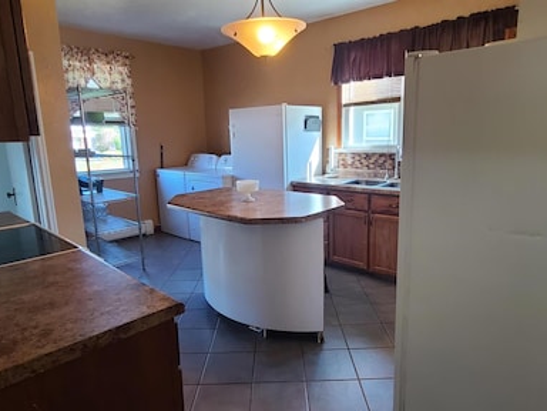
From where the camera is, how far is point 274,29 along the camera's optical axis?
2.22 meters

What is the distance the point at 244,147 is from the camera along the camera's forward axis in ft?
13.1

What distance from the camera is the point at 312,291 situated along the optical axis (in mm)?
2356

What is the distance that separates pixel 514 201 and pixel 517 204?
1 centimetres

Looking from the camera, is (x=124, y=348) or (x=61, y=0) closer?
(x=124, y=348)

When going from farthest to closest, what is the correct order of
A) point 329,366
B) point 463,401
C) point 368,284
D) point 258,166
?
point 258,166 > point 368,284 > point 329,366 > point 463,401

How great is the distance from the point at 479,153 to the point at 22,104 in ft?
3.69

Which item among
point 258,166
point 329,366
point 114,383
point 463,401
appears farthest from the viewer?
point 258,166

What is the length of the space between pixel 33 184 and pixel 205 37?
112 inches

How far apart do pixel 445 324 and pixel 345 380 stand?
0.99 meters

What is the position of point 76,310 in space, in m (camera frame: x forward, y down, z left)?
(1.07, 0.29, 0.54)

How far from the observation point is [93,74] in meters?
4.35

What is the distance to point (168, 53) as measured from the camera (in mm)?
5016

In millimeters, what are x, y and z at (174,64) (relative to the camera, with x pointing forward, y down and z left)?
(5100, -1863, 1305)

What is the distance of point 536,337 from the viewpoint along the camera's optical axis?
3.52 feet

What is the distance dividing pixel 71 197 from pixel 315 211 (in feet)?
5.84

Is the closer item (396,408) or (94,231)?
(396,408)

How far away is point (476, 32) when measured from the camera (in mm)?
2951

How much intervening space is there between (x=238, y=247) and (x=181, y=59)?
366cm

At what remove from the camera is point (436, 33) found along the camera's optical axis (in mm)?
3156

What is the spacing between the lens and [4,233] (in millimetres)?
1972

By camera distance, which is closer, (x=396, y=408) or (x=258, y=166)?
(x=396, y=408)

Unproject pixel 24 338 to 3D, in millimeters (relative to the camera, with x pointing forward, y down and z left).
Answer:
(925, 316, 588)
